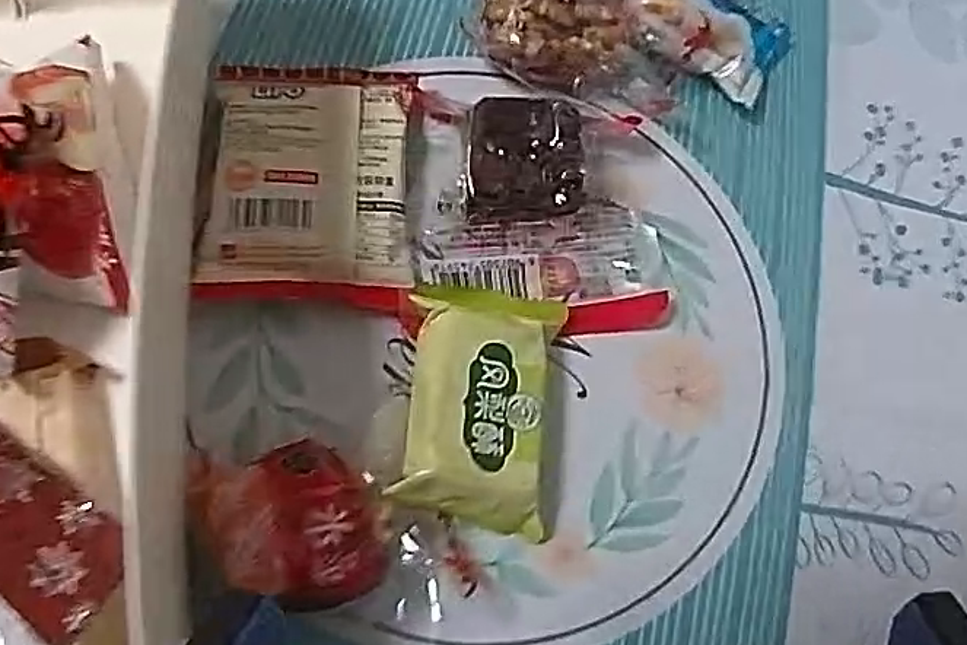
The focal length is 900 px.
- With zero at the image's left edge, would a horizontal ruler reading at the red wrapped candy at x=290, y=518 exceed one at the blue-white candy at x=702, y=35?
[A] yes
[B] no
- [B] no
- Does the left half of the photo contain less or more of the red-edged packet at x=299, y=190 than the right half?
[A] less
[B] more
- [B] more
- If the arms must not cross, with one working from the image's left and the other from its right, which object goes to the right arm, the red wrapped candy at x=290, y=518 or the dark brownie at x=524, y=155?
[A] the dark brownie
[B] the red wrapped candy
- [A] the dark brownie
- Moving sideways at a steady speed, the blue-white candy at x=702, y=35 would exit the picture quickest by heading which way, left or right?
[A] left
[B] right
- [B] right
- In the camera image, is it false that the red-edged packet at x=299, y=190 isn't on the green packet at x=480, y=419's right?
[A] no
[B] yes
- [A] no
